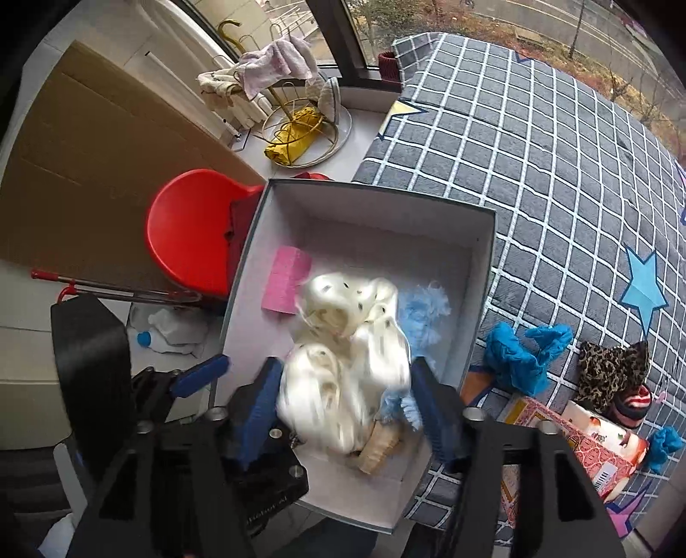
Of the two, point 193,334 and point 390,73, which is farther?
point 193,334

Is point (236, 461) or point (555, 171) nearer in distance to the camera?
point (236, 461)

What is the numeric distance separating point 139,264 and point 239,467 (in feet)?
2.711

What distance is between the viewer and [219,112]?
0.911 m

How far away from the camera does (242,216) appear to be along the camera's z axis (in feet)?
2.073

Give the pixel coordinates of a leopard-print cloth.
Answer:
(613, 365)

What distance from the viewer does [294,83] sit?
0.827 metres

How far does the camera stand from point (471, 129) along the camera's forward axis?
0.883 feet

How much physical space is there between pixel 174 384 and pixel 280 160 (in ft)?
3.362

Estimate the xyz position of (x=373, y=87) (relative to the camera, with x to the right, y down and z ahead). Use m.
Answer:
(0.105, -0.773, 0.769)

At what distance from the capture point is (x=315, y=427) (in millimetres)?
107

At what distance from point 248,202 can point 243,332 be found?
0.502 meters

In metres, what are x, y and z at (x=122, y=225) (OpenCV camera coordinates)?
(-0.606, -0.185, 0.512)

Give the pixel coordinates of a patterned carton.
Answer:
(570, 442)

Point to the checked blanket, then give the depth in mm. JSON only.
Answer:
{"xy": [536, 172], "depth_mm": 241}

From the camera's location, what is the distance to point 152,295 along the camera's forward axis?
0.706m

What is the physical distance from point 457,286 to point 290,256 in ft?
0.575

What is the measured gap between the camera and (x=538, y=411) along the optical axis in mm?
162

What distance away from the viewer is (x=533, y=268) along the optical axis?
0.236m

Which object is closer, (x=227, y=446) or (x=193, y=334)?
(x=227, y=446)
